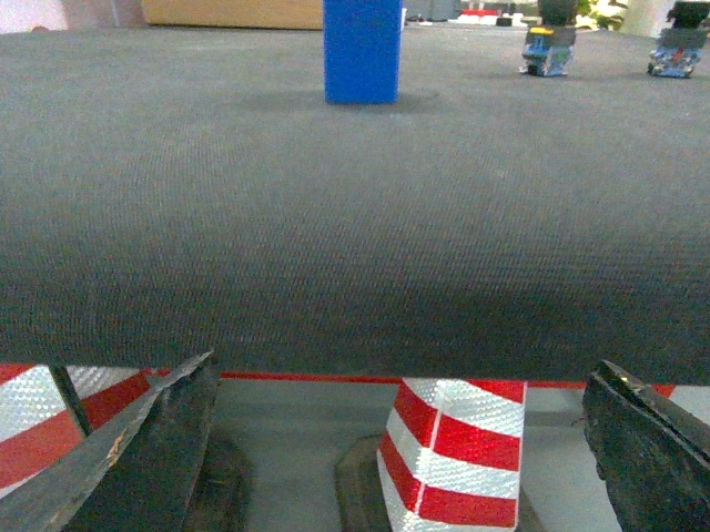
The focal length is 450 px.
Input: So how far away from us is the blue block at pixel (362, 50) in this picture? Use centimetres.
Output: 25.2 cm.
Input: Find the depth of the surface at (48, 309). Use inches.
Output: 6.0 in.
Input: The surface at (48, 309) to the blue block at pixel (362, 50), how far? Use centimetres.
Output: 20.1 cm.
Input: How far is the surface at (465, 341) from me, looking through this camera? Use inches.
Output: 6.3 in.
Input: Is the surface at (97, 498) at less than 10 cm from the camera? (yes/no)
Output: Yes.
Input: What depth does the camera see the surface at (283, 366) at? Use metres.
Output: 0.165 m.
